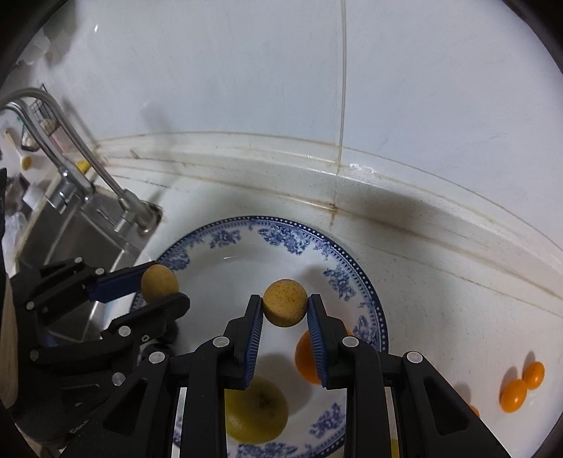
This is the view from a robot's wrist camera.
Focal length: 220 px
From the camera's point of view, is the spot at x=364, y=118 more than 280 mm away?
no
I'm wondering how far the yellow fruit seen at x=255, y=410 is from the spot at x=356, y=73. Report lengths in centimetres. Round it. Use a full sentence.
A straight line from the spot at x=356, y=73 to the yellow fruit seen at x=255, y=410 would be 21 cm long.
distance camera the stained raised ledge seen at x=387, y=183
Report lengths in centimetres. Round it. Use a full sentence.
Relative to the camera, the stained raised ledge seen at x=387, y=183 sits at a depth of 16 cm.
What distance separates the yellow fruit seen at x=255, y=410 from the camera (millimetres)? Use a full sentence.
From where the picture was taken, the yellow fruit seen at x=255, y=410 is about 93 mm away.
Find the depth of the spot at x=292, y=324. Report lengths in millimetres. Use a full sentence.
Along the camera's viewing axis, the spot at x=292, y=324 is 112 mm out.
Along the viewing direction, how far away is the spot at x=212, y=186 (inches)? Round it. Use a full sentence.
Relative to the camera, the spot at x=212, y=186 sits at a depth of 9 in.
